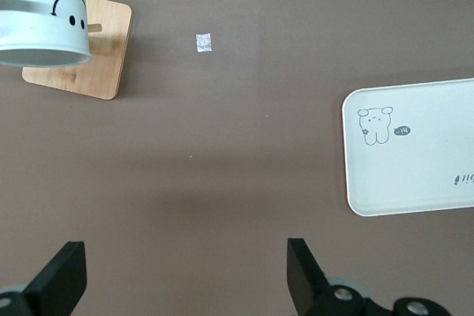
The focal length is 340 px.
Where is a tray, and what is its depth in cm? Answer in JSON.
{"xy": [417, 137], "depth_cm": 57.7}
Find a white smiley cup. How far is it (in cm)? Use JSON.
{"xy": [35, 26], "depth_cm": 28.4}
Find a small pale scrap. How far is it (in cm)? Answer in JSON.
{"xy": [202, 39], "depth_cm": 57.0}
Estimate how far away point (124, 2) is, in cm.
56.6
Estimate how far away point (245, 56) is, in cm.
57.1
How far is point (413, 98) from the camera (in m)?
0.571
